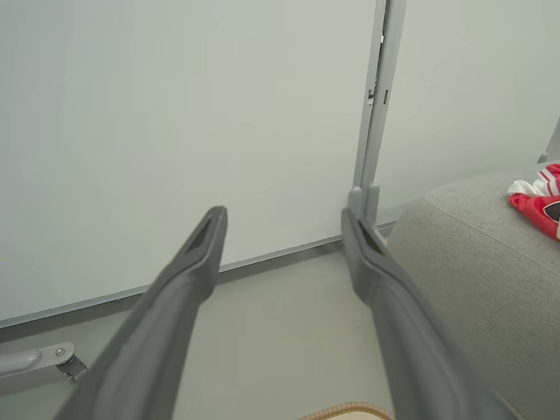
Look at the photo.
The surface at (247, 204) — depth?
69.1 cm

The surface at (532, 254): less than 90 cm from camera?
yes

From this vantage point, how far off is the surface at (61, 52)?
42.1 cm

